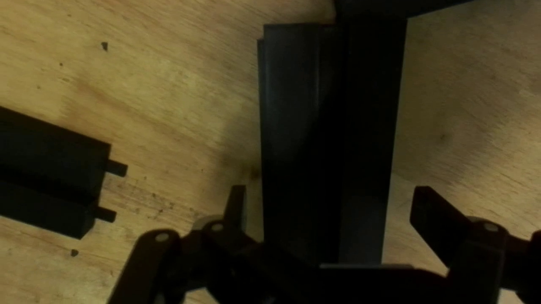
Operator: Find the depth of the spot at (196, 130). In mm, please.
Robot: Roughly 184 mm
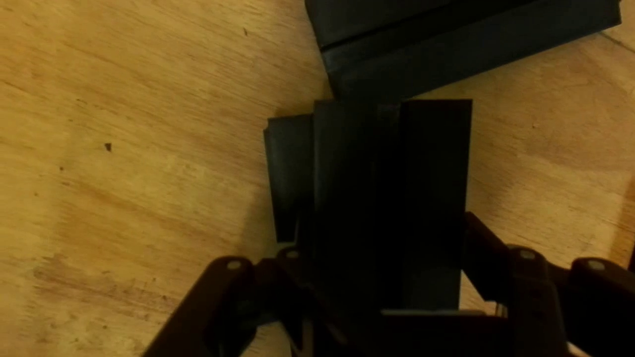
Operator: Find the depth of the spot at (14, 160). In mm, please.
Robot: Roughly 192 mm
